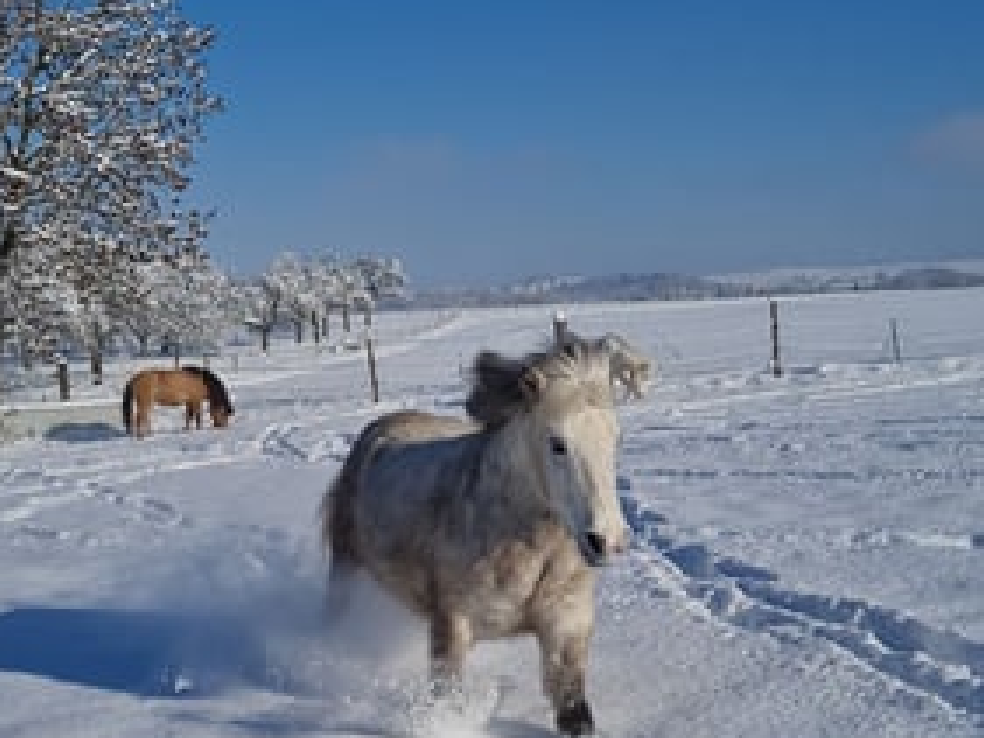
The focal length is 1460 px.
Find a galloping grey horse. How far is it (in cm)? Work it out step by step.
Location: (495, 512)
Edges: (432, 683), (572, 334)
Span in the image = √((572 − 432)² + (683 − 334)²) = 376 px
True span ≈ 128.0 cm
Depth = focal length × true span / span in the image = 1460 × 128.0 / 376 = 497.0 cm
